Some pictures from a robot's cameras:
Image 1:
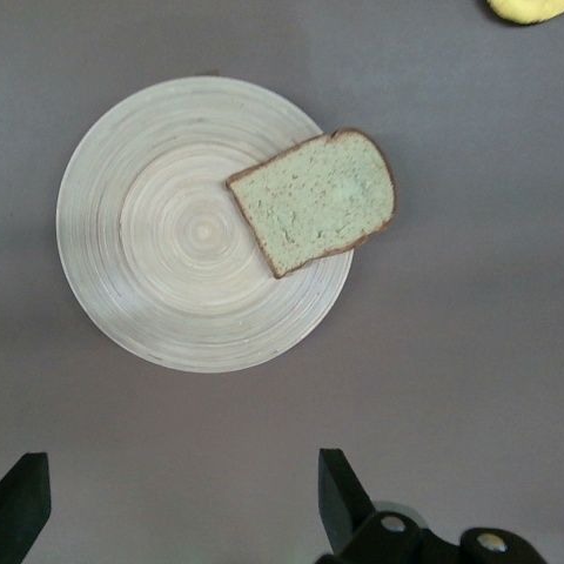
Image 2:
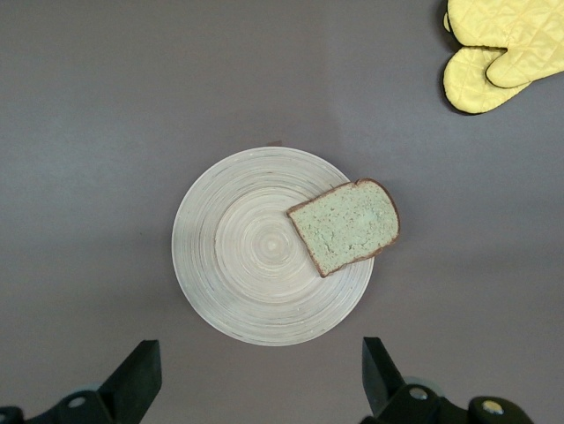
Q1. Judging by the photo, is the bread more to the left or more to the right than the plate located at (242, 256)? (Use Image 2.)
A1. Right

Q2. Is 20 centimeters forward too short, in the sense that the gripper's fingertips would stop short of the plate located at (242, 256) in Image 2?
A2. Yes

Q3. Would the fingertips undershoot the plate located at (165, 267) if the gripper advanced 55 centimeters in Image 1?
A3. No

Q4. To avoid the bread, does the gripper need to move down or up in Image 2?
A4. Down

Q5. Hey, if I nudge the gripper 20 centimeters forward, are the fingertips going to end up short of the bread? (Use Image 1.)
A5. Yes

